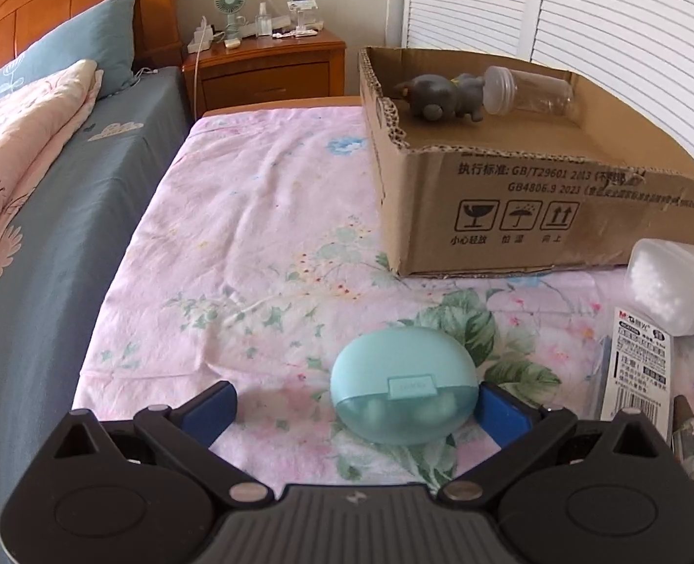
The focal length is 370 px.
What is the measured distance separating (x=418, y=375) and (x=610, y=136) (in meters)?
0.337

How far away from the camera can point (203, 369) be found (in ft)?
0.517

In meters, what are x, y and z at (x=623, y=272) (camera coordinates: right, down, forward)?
(0.185, -0.008, 0.194)

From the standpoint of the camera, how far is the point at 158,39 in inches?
33.70

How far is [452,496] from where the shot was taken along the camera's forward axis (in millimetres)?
56

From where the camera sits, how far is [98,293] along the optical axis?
0.358m

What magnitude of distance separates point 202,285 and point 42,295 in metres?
0.281

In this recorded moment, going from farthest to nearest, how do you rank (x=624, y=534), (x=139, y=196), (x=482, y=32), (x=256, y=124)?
(x=482, y=32)
(x=139, y=196)
(x=256, y=124)
(x=624, y=534)

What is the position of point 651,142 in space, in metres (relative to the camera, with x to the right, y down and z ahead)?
(0.265, -0.128, 0.218)

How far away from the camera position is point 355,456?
5.22 inches

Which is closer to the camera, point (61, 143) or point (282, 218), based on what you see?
point (282, 218)

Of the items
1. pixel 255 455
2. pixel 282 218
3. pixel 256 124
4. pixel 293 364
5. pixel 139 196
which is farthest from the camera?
pixel 139 196

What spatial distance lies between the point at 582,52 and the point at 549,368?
66.6 cm

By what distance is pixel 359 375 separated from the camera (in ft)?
0.417

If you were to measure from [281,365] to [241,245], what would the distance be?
0.087 metres

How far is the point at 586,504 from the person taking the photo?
45 millimetres

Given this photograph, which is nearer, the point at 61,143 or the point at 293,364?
the point at 293,364

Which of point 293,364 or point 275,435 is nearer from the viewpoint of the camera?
point 275,435

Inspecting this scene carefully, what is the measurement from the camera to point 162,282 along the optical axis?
19.4 cm

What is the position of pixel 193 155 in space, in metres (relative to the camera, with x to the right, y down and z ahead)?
(-0.137, -0.114, 0.293)

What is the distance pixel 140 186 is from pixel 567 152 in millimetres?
630

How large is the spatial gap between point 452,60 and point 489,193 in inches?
9.81

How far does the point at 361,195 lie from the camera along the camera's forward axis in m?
0.246
